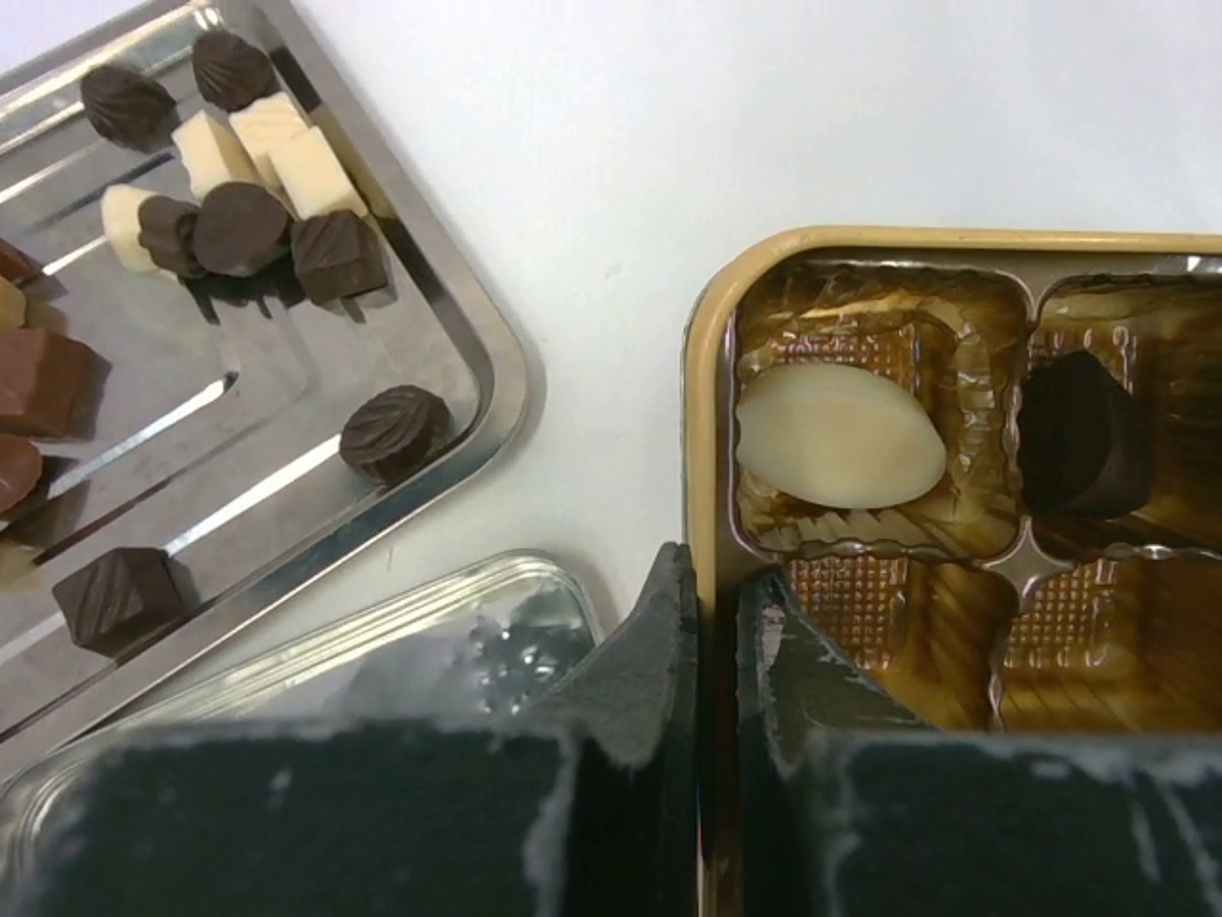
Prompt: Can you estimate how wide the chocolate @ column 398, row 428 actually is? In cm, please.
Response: About 3.3 centimeters.

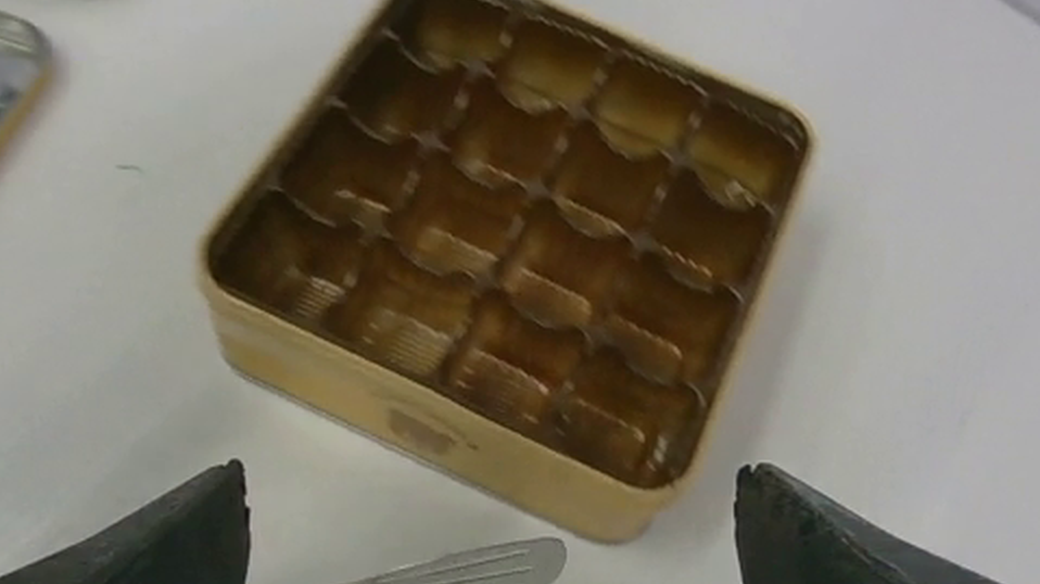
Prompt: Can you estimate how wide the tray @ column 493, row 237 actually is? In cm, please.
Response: About 17.5 centimeters.

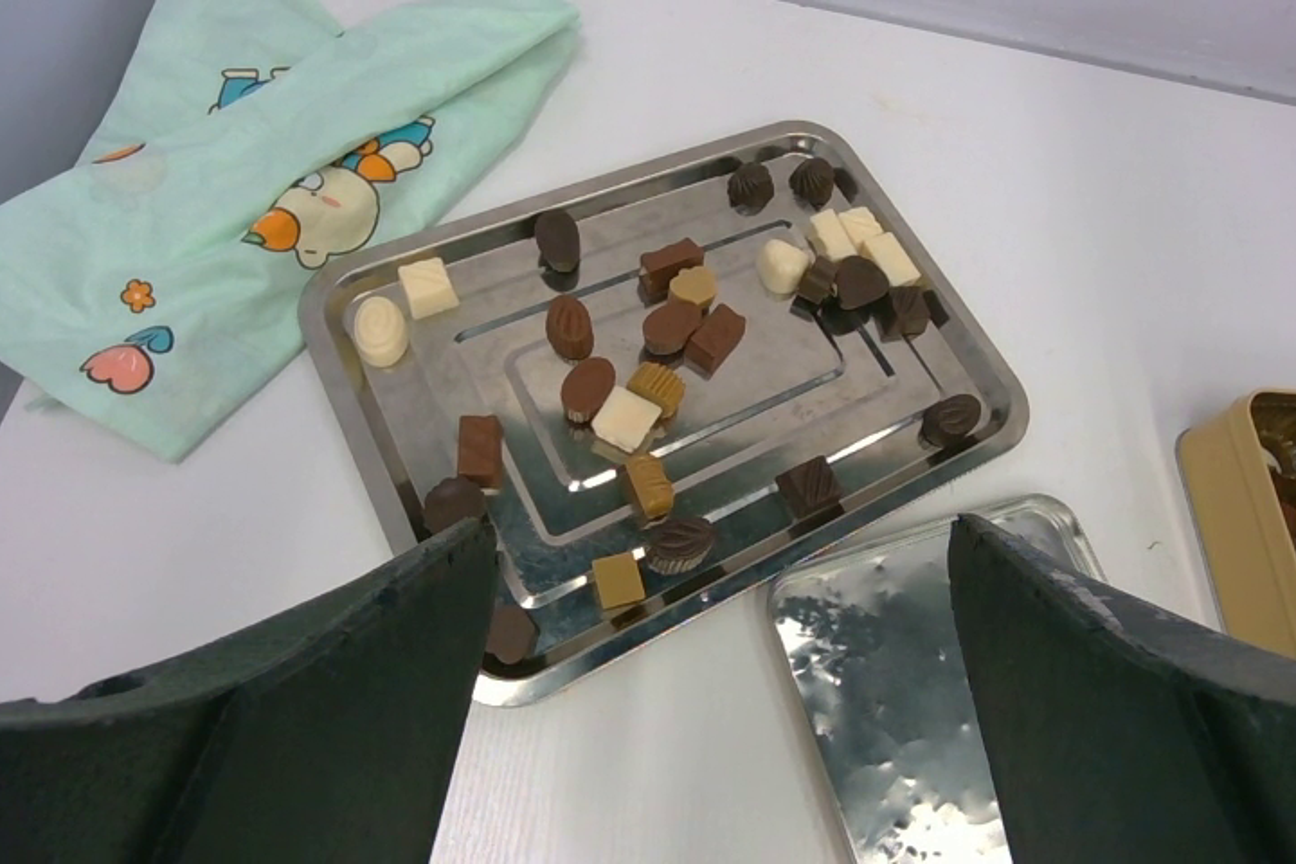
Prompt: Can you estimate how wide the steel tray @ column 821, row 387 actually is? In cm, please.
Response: About 34.6 centimeters.

